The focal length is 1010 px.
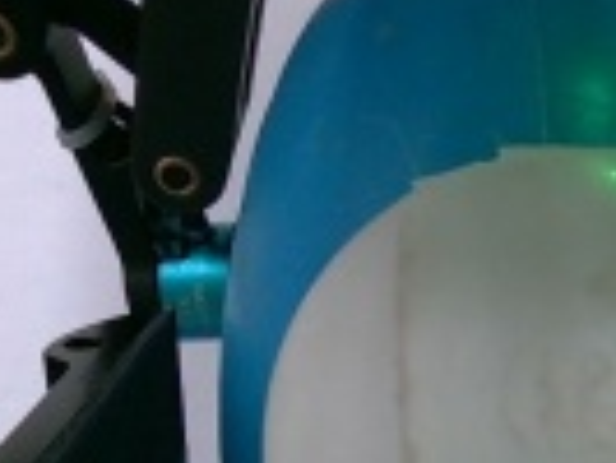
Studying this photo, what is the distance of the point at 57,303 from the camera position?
14.80 inches

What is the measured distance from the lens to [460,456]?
0.051m

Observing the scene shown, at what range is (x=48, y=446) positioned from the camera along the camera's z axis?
8.1 centimetres

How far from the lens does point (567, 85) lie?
0.244 ft

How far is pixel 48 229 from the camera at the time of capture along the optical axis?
380 millimetres

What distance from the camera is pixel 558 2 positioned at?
0.080 meters
